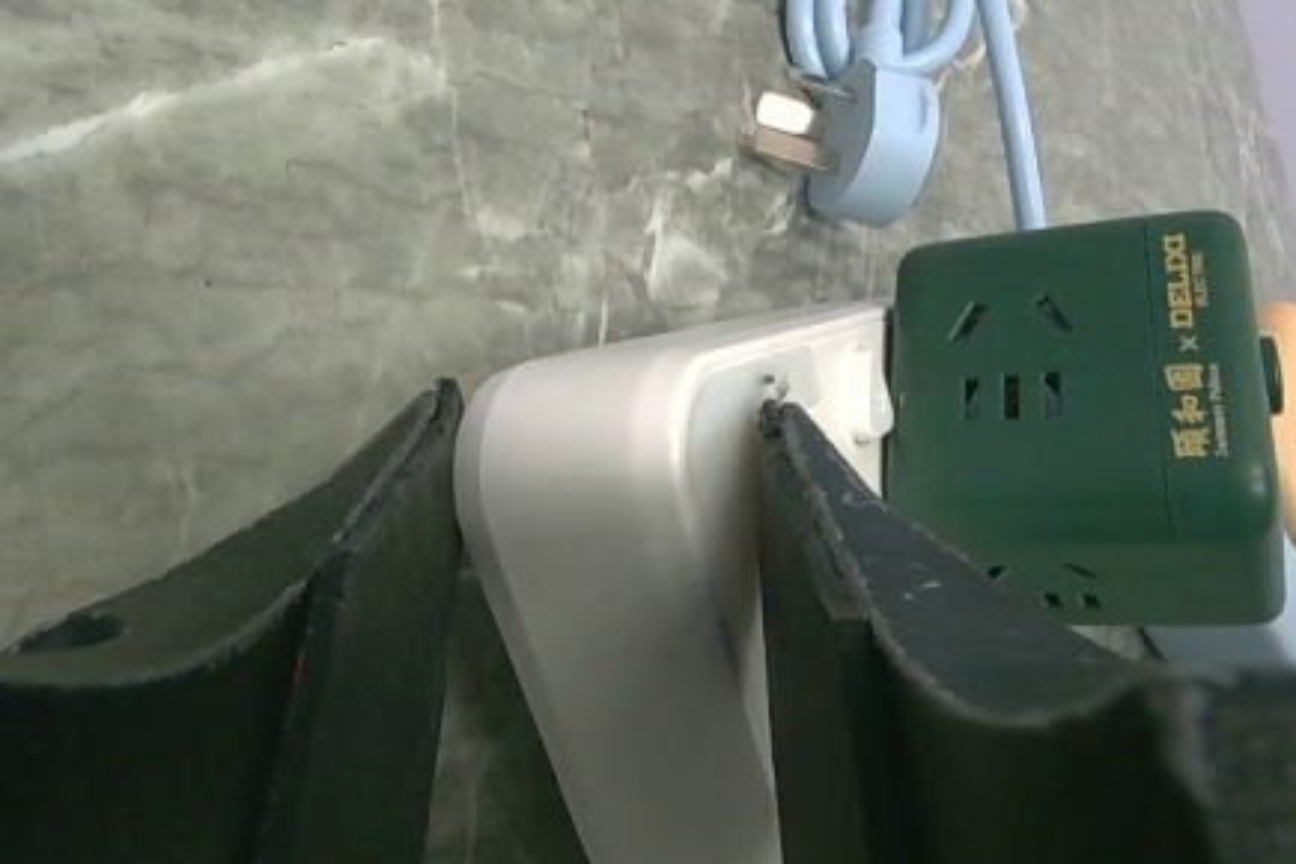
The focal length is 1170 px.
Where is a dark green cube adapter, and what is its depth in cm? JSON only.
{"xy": [1088, 394], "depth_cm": 17.4}
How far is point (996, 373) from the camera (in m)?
0.180
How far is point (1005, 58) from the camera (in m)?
0.289
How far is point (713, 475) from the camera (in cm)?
13.6
